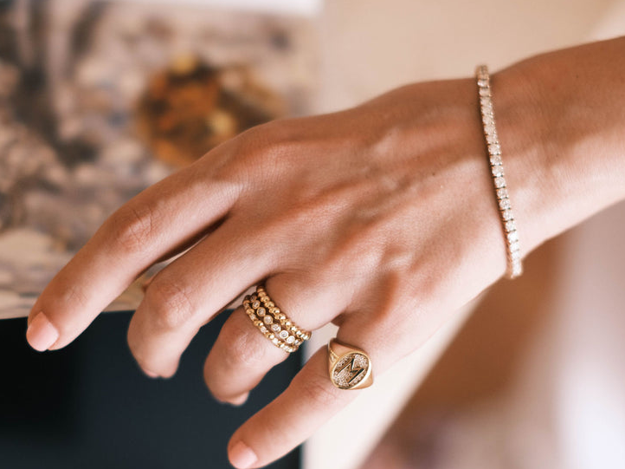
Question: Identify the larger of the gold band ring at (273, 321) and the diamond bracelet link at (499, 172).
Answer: diamond bracelet link

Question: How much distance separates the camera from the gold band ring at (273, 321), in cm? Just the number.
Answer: 24.3

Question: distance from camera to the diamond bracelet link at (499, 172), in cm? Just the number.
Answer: 24.8

